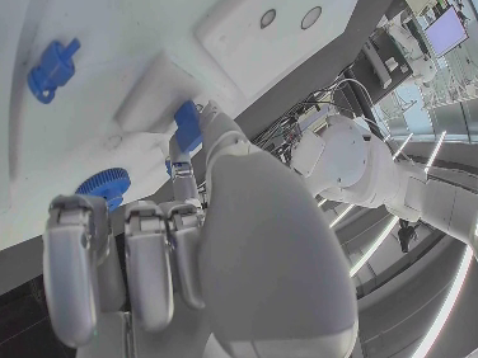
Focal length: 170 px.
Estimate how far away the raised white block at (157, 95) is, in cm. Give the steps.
Physical span ≈ 5.2 cm
Endpoints: (123, 132), (183, 69)
Span in pixels = √((183 − 123)² + (132 − 69)²) = 87 px
Depth = focal length × physical span ÷ span in pixels = 170 × 5.2 ÷ 87 = 10.2 cm
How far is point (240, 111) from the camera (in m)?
0.225
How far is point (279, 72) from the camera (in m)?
0.168
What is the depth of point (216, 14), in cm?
7.4
